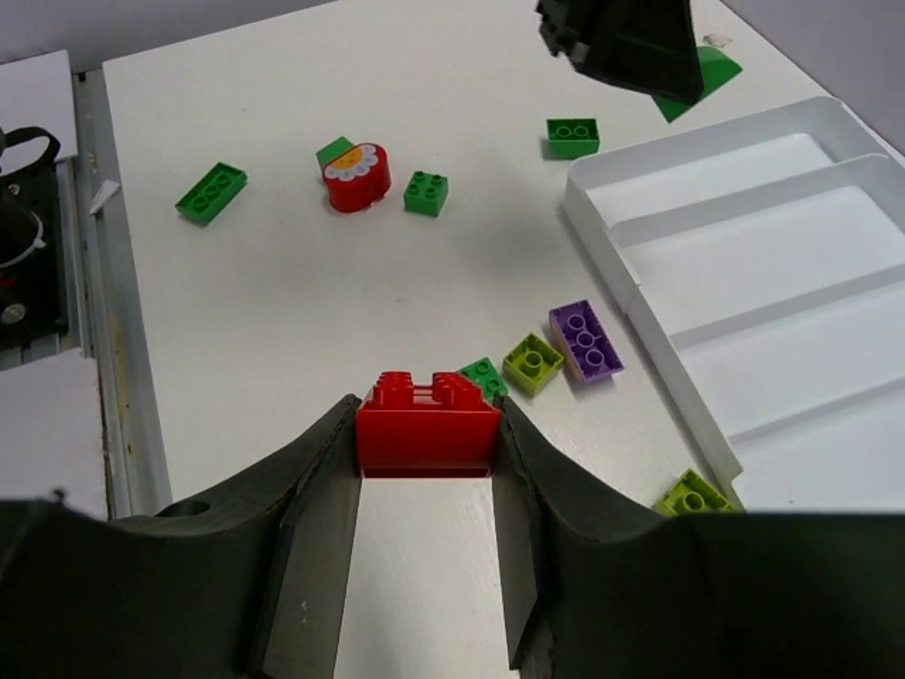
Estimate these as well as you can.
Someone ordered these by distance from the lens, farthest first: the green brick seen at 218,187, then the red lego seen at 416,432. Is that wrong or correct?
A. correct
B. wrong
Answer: A.
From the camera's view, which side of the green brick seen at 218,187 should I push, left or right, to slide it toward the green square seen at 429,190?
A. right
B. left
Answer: B.
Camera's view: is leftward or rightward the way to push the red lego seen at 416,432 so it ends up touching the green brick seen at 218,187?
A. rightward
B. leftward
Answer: B.
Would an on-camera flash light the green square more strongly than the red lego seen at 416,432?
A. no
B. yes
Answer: A.
